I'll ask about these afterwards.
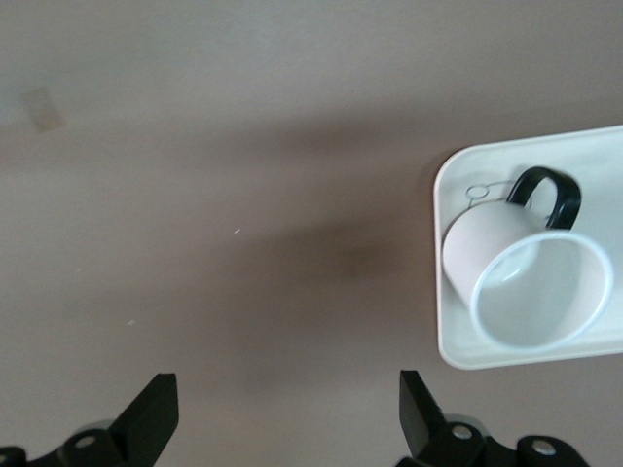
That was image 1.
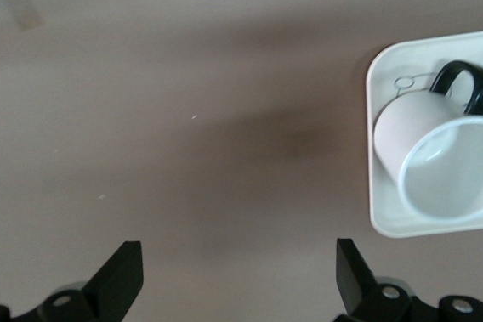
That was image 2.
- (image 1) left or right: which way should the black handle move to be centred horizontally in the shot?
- left
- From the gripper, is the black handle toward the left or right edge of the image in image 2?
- right
